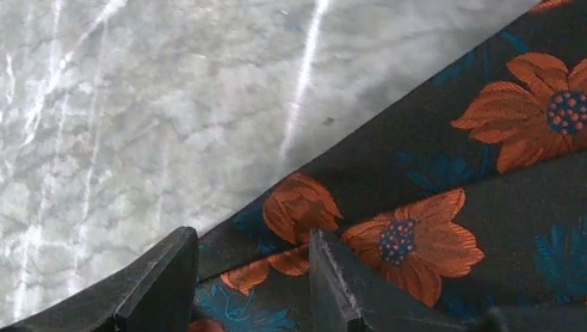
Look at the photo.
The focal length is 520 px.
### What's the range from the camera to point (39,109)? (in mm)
203 mm

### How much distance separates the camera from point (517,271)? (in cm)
12.3 cm

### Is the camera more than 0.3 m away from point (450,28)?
no

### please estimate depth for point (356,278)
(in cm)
10.1 cm

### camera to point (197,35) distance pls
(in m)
0.167 m

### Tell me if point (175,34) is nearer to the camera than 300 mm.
yes

